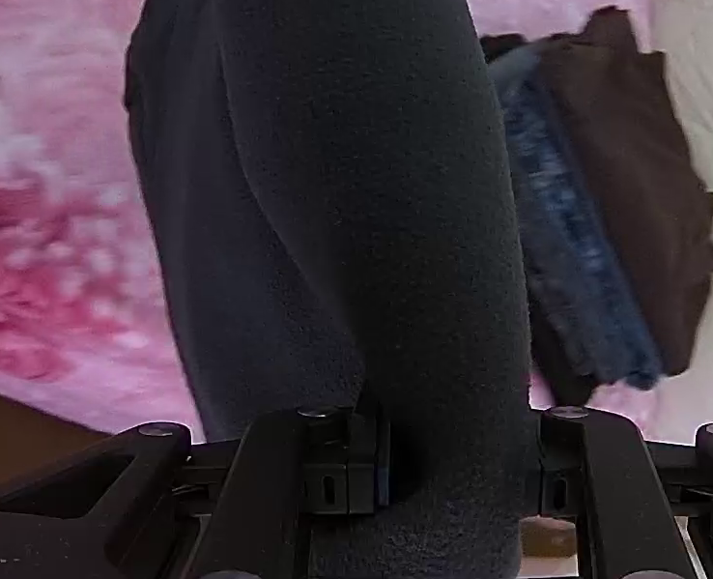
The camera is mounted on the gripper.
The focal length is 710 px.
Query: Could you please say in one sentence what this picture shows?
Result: A black gripper is holding a dark, soft piece of fabric above a pink patterned cloth, with some folded clothes lying nearby.
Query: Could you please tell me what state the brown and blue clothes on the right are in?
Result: Folded and grouped together.
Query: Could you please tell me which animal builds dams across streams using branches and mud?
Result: Beavers build dams across streams using branches and mud.
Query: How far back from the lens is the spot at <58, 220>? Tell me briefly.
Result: The distance between the lens and the spot at <58, 220> is 47.3cm.
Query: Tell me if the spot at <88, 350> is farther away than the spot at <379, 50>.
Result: yep
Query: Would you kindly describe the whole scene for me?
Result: A dark, fleecy piece of fabric fills the middle of the view, held between the black jaws of a gripper. Beneath it is a pink cloth with a blurry floral-looking pattern. To the right is a group of folded clothes in brown, blue and dark shades, next to a pale cream surface.
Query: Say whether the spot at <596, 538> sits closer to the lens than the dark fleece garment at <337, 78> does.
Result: yep
